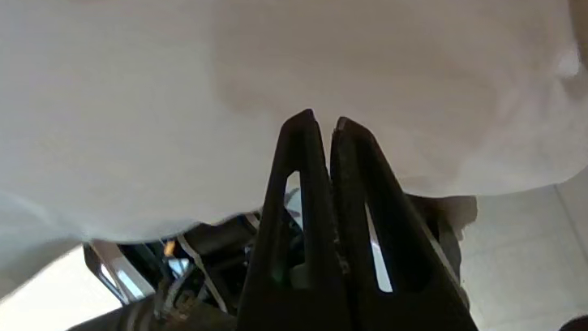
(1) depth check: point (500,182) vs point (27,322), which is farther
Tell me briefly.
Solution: Point (27,322) is the farther one.
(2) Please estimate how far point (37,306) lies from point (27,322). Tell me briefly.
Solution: Straight line: 8.7 centimeters.
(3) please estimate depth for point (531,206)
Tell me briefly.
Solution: About 109.1 centimeters from the camera.
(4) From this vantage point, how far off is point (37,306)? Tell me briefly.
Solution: About 114.3 centimeters from the camera.
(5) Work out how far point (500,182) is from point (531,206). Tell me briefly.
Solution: About 89.8 centimeters, straight-line.
